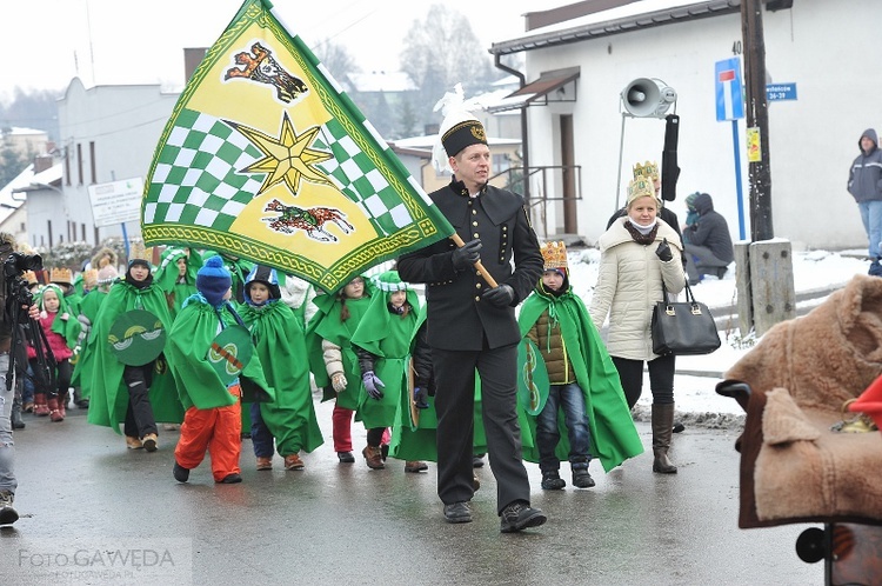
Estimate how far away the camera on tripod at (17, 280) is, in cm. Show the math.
Opposite edges: (20, 252), (20, 307)
Actual size: about 31.3 cm
Size in pixels = 307 - 252 = 55 px
Focal length: about 1460 px
Distance from the camera = focal length * actual size / size in pixels = 1460 * 31.3 / 55 = 830.9 cm
